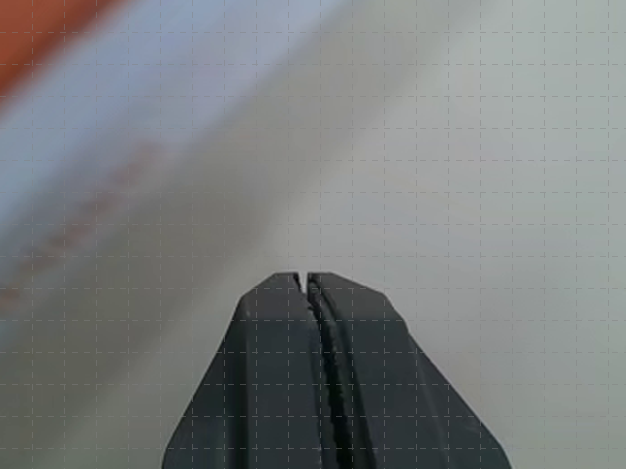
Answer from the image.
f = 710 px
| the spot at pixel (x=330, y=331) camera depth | 7.6cm. |
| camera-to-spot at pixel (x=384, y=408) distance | 6.6cm. |
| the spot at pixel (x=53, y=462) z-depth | 9.4cm. |
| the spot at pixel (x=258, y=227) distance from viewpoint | 12.2cm. |
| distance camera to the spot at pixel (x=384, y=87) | 14.4cm. |
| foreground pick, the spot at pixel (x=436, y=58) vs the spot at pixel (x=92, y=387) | The spot at pixel (x=92, y=387). |
